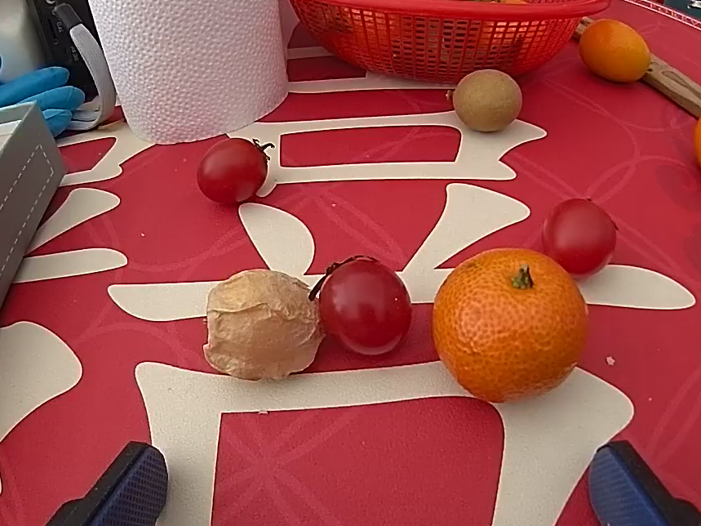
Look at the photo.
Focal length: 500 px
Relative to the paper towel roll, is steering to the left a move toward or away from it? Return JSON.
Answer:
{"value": "toward"}
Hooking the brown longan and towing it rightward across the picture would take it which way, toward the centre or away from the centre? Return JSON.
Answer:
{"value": "away from the centre"}
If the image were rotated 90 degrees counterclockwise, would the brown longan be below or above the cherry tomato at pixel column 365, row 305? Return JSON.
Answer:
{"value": "above"}
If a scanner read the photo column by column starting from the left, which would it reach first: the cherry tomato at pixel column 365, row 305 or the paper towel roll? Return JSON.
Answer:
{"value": "the paper towel roll"}
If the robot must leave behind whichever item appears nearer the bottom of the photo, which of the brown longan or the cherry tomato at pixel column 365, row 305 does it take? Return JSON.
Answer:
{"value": "the brown longan"}
